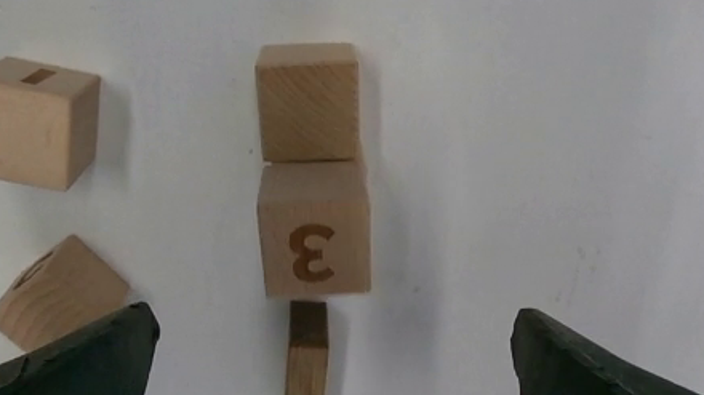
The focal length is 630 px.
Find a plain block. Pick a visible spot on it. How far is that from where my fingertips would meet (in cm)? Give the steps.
Where the fingertips would meet: pixel (331, 319), depth ≈ 14.9 cm
Plain block: pixel (69, 288), depth ≈ 20.9 cm
Forward = object depth - fingertip depth = 20.9 - 14.9 = 6.0 cm
Right of the fingertips ≈ -9.0 cm
Down from the fingertips ≈ -0.3 cm
Total distance = √(forward² + right² + down²) = √(6.0² + (-9.0)² + (-0.3)²) = 10.8 cm
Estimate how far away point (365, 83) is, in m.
0.210
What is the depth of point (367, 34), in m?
0.203
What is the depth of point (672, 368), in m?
0.278
